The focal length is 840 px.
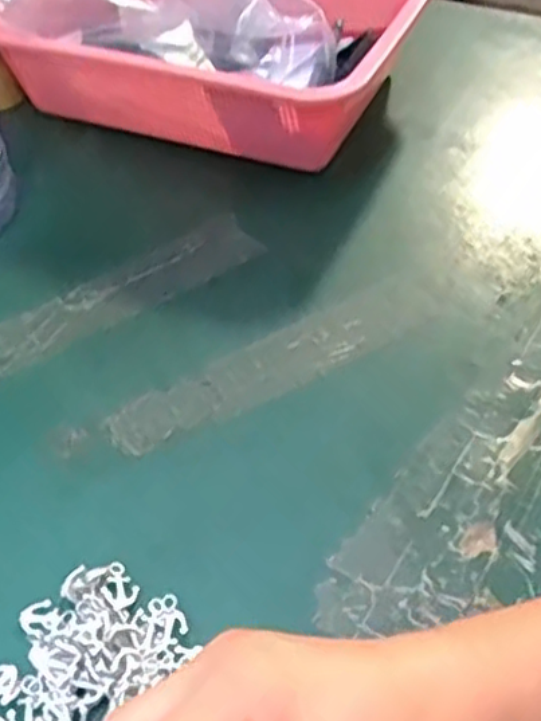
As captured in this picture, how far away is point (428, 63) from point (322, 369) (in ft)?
1.062

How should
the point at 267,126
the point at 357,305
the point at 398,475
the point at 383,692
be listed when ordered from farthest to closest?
1. the point at 267,126
2. the point at 357,305
3. the point at 398,475
4. the point at 383,692

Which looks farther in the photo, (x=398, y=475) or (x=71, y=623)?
(x=398, y=475)

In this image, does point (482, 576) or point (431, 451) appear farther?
point (431, 451)

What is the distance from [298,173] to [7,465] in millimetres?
277

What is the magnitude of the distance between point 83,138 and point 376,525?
0.377m

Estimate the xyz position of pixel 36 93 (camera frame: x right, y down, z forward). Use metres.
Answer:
(-0.168, -0.193, 0.607)

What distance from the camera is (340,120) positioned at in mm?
515

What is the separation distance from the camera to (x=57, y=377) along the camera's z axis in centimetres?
46.2

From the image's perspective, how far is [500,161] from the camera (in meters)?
0.576

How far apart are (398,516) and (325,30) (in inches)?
13.95

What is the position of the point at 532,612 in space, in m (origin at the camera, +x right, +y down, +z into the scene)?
(0.088, 0.085, 0.280)

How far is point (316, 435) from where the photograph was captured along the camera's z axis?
428 millimetres

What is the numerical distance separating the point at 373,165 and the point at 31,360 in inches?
10.60

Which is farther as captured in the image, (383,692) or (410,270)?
(410,270)

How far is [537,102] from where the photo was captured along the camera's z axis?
1.974 feet

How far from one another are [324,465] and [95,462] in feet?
0.377

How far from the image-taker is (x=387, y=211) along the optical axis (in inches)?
21.47

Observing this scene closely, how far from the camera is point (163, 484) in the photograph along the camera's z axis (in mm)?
414

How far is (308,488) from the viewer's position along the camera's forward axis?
41.0 cm

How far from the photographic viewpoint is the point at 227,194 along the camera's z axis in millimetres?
567

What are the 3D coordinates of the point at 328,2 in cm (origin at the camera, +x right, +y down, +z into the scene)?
(4.5, -28.0, 65.4)

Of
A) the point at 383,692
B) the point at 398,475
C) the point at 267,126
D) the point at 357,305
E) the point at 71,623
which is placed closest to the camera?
the point at 383,692
